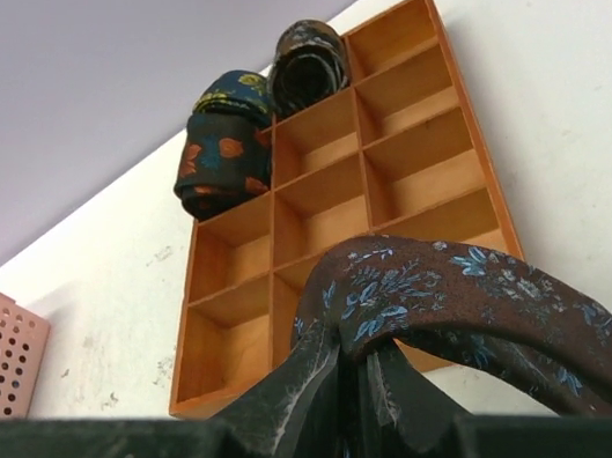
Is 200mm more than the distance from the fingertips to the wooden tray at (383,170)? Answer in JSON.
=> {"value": false}
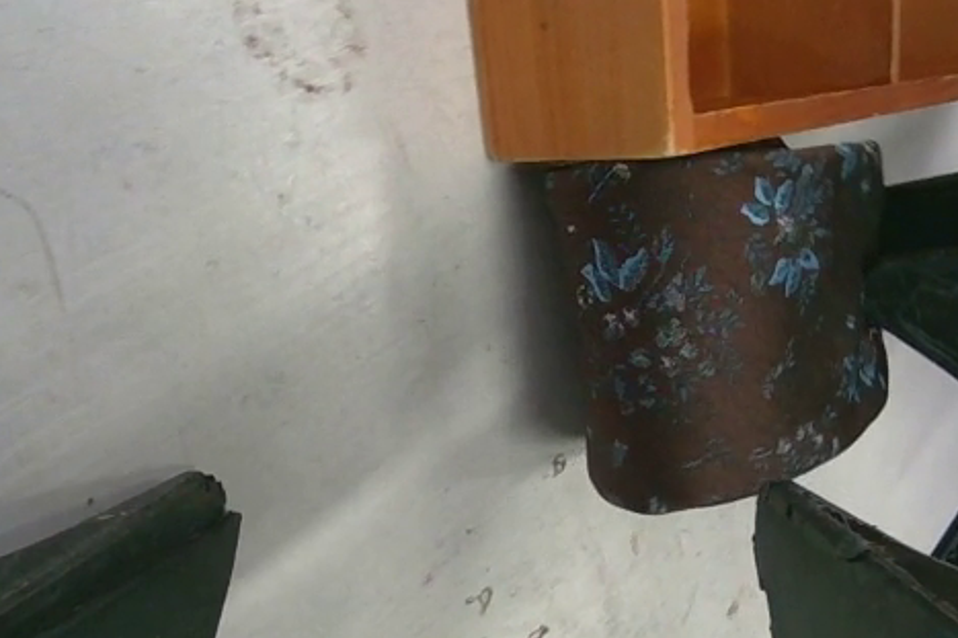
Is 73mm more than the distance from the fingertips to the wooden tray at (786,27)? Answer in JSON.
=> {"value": false}
